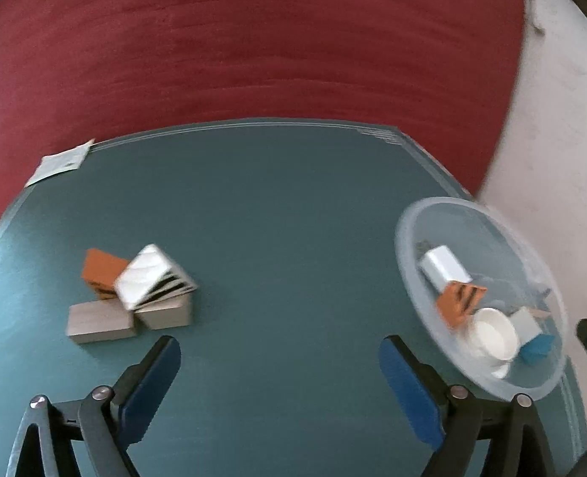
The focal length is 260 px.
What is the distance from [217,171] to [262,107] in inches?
9.75

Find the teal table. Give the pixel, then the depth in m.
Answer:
[280, 219], 0.252 m

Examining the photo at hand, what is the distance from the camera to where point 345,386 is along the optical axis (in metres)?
0.143

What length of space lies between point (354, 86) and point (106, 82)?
503 mm

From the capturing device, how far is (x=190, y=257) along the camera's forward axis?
20.9 centimetres

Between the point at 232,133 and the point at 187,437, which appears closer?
the point at 187,437

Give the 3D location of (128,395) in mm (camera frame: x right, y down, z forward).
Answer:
(-51, 47, 58)

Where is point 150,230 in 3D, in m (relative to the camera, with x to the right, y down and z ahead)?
(-0.139, -0.010, 0.228)

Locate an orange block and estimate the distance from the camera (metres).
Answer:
(100, 266), 0.147 metres

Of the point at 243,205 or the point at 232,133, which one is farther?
the point at 232,133

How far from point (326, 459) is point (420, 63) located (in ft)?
2.286

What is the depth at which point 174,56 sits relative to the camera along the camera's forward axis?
1.181 feet

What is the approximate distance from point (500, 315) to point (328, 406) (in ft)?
0.522

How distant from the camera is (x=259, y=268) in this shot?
207mm

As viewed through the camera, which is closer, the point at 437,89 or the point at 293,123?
the point at 293,123

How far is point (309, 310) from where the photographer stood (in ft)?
0.602

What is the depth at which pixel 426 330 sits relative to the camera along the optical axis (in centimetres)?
17.6

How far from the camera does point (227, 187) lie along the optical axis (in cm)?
28.5

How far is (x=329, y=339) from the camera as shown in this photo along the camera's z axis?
0.549ft

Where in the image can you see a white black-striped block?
(144, 274)

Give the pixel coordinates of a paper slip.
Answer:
(60, 164)
